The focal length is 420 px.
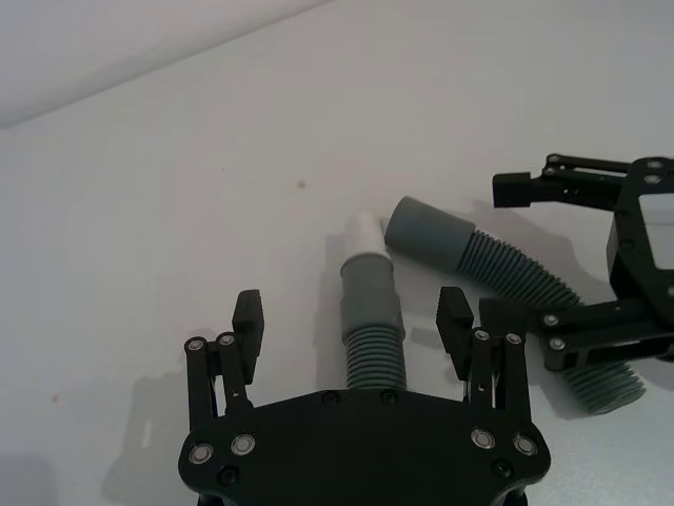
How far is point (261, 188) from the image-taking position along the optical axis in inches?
8.00

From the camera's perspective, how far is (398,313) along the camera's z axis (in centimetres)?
14.5

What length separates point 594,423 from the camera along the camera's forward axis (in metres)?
0.153

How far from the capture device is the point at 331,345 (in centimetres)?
15.8

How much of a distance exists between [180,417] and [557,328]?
0.409ft

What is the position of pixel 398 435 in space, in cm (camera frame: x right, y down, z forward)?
(1.2, 3.9, 8.6)

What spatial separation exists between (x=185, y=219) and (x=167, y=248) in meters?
0.017

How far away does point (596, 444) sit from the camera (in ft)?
0.487

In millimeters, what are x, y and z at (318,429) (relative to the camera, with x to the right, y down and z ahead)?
(-4, 38, 86)

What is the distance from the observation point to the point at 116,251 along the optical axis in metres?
0.171

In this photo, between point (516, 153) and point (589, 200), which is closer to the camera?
point (589, 200)

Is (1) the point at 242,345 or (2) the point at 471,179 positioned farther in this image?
(2) the point at 471,179

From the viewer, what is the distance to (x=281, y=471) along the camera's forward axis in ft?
0.255

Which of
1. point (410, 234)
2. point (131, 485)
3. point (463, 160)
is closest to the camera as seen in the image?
point (131, 485)

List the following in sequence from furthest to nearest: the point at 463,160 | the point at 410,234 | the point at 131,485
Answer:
the point at 463,160, the point at 410,234, the point at 131,485

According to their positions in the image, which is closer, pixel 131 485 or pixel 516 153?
pixel 131 485

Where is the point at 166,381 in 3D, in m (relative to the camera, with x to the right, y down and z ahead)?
(-0.059, 0.046, 0.142)

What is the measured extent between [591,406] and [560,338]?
0.142 feet

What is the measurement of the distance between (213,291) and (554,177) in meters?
0.141

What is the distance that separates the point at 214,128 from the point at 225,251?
0.086 metres

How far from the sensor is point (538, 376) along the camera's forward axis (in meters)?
0.161

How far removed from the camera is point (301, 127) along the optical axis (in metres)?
0.238

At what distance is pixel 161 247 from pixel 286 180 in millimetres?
68
